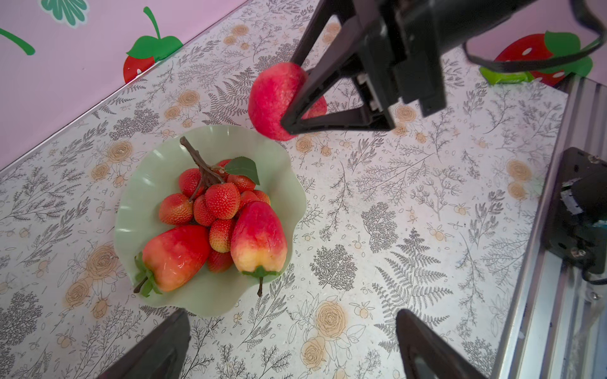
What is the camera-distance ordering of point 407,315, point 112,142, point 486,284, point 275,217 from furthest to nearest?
point 112,142, point 486,284, point 275,217, point 407,315

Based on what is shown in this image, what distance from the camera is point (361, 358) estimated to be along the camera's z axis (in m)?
0.248

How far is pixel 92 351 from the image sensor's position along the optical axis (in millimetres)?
251

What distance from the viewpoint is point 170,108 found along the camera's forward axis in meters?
0.388

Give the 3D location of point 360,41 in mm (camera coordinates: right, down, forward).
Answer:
(29, -66, 96)

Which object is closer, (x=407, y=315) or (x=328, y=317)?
(x=407, y=315)

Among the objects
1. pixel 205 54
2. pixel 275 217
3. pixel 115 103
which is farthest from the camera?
pixel 205 54

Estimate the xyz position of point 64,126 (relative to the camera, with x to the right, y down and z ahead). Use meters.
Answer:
(-0.418, -0.122, 0.382)

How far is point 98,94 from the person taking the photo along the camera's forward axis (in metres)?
0.398

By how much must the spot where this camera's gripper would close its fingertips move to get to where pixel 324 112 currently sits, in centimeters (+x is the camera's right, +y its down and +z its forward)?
(2.2, -11.0, 6.3)

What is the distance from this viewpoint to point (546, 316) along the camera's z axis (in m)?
0.265

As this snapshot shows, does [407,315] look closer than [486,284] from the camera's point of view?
Yes

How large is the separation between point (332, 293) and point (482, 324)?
0.617ft

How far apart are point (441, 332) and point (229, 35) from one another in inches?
24.40

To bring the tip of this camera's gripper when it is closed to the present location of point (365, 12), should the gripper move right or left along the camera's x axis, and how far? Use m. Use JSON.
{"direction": "right", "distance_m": 0.033}

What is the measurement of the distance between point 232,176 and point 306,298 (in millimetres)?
171

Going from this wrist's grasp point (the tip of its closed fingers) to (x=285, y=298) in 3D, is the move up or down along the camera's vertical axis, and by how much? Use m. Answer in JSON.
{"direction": "down", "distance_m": 0.070}

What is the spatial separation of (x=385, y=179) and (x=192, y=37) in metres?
0.507

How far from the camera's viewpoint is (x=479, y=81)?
16.34 inches

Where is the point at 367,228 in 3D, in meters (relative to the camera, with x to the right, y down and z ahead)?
(0.104, 0.042, 0.306)

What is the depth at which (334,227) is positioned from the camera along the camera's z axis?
30.6cm

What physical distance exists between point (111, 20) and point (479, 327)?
2.290 feet

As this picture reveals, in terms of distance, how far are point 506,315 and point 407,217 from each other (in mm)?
156

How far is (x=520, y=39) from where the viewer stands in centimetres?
42.4

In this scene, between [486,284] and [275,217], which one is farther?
[486,284]

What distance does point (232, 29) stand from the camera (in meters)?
0.473

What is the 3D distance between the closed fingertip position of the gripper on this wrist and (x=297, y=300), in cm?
19.1
